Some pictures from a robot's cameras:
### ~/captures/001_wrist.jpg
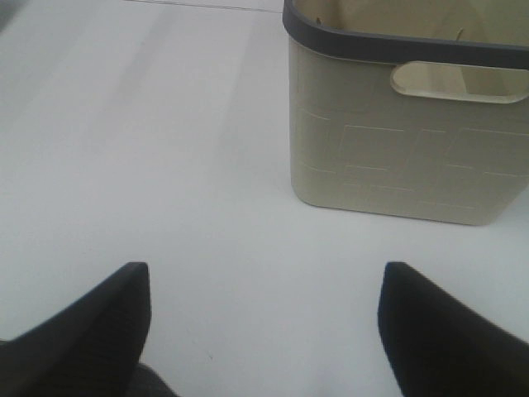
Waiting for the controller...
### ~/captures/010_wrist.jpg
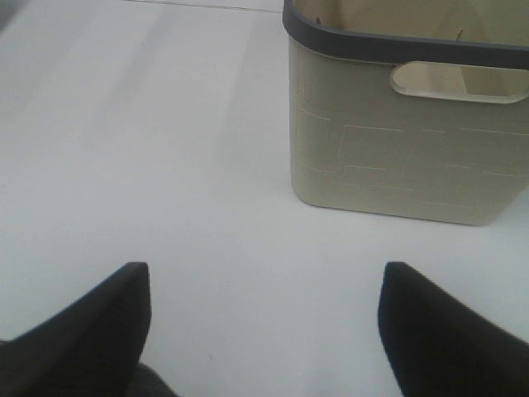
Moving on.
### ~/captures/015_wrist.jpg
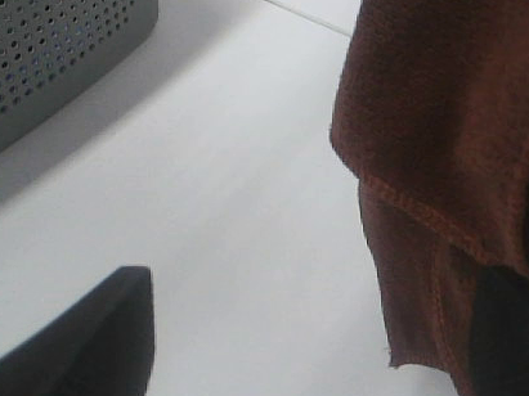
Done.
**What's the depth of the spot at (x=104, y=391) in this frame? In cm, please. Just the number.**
9.9

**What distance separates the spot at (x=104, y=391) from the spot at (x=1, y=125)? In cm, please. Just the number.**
38.4

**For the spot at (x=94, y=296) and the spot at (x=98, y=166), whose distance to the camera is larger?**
spot at (x=98, y=166)

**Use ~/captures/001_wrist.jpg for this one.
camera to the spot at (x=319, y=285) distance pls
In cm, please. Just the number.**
37.3

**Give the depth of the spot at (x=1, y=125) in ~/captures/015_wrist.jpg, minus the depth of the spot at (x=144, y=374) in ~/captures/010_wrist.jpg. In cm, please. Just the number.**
12.0

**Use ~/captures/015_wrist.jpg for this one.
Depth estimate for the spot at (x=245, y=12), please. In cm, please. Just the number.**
57.9

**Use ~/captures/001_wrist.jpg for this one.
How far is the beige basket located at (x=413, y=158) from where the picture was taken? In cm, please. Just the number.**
34.7

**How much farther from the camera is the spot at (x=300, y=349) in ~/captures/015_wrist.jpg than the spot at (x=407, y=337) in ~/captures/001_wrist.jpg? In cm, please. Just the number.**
26.9

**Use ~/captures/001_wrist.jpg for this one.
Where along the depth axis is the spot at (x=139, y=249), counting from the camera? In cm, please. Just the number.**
39.5

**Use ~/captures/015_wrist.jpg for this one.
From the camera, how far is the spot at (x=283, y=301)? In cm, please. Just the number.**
38.9

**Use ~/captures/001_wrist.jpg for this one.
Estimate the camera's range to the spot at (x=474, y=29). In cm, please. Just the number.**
49.5

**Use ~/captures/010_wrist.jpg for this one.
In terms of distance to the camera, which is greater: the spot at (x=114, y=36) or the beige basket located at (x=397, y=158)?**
spot at (x=114, y=36)

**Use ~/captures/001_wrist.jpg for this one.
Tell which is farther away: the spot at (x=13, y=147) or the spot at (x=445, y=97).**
spot at (x=13, y=147)

